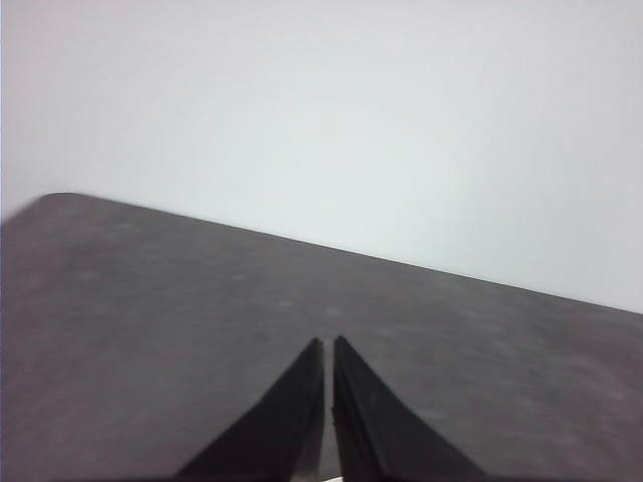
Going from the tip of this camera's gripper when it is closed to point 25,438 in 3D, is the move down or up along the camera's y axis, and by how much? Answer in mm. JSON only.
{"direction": "down", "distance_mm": 119}

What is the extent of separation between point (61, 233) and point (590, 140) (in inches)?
31.58

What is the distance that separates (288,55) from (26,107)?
372 mm

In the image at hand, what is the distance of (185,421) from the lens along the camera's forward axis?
0.40m

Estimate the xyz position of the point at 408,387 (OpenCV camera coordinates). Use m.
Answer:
(0.091, 0.167, 0.522)

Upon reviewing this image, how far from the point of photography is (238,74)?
0.65m

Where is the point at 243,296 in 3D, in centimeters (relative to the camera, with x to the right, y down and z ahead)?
(-11.0, 7.1, 58.8)

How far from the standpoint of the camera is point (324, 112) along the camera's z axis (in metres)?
0.68

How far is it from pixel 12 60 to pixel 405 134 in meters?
0.56

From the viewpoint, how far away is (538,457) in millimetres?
481

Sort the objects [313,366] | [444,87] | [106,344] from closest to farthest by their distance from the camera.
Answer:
[313,366], [106,344], [444,87]

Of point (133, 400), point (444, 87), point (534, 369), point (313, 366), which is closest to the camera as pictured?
point (313, 366)

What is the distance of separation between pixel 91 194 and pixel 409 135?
1.631 ft

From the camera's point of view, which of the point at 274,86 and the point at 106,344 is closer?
the point at 106,344

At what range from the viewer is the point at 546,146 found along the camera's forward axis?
2.436 feet

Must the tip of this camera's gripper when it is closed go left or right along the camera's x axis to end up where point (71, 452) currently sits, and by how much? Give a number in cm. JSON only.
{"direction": "left", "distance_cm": 19.4}

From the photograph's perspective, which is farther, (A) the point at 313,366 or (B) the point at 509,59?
(B) the point at 509,59

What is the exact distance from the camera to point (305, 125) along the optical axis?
68.8 cm

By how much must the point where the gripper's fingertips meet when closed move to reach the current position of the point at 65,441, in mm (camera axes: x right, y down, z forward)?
(-202, 124, 227)

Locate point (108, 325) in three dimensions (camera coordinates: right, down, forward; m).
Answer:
(-0.229, 0.087, 0.474)

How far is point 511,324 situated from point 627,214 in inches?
12.46

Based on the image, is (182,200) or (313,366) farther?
(182,200)

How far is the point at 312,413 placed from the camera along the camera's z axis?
96mm

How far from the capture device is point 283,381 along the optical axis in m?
0.10

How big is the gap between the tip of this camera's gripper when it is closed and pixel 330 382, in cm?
38.9

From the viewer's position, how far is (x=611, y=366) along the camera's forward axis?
704 millimetres

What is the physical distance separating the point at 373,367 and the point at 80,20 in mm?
579
